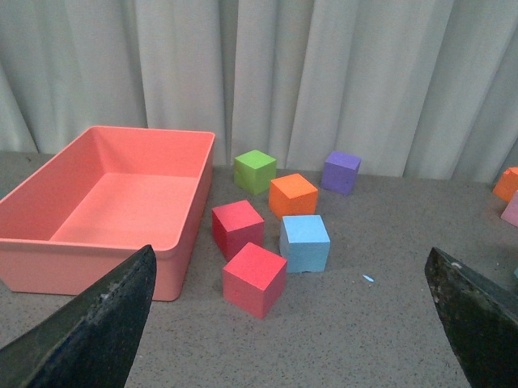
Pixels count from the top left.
[request] Would the gripper have to move left or right to meet the free block at <304, 242>?
[reply] right
[request] Determine whether the bin at <195, 203> is positioned to the right of the gripper in the frame.
[reply] no
[request] Moving forward 0.2 m along where it's aimed, does the hand stay short of the free block at <304, 242>?
[reply] yes
[request] find the forward offset of the bin at <195, 203> from the fingertips along the approach axis
(Unit: m)
[reply] 0.321
